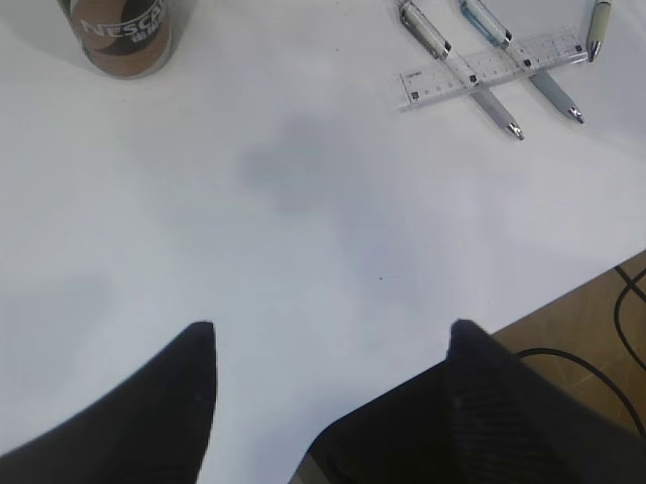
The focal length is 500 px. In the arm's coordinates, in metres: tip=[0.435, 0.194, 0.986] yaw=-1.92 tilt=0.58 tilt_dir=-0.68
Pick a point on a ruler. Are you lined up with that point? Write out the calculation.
Ruler: at (418, 88)
Spot straight below the gripper: (259, 328)
Error right in the picture: about 0.113 m
Error up in the picture: about 0.177 m
Picture right, in the arm's axes = (cos(yaw), sin(yaw)) = (cos(-1.92), sin(-1.92)) = (-0.342, -0.940)
Picture up, in the arm's axes = (-sin(yaw), cos(yaw)) = (0.940, -0.342)
Move = error right * picture right + error up * picture up = 0.113 * (-0.342, -0.940) + 0.177 * (0.940, -0.342) = (0.128, -0.167) m
Goal = tip + move = (0.435, 0.194) + (0.128, -0.167) = (0.563, 0.027) m
Length of the move = sqrt(0.128^2 + (-0.167)^2) = 0.210 m
Lined up (within 0.02 m)? 0.210 >= 0.02, so no
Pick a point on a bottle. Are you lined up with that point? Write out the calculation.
Bottle: at (124, 34)
Spot straight below the gripper: (259, 328)
Error right in the picture: about -0.085 m
Error up in the picture: about 0.164 m
Picture right, in the arm's axes = (cos(yaw), sin(yaw)) = (cos(-1.92), sin(-1.92)) = (-0.342, -0.940)
Picture up, in the arm's axes = (-sin(yaw), cos(yaw)) = (0.940, -0.342)
Move = error right * picture right + error up * picture up = -0.085 * (-0.342, -0.940) + 0.164 * (0.940, -0.342) = (0.183, 0.024) m
Goal = tip + move = (0.435, 0.194) + (0.183, 0.024) = (0.618, 0.218) m
Length of the move = sqrt(0.183^2 + 0.024^2) = 0.185 m
Lined up (within 0.02 m)? 0.185 >= 0.02, so no
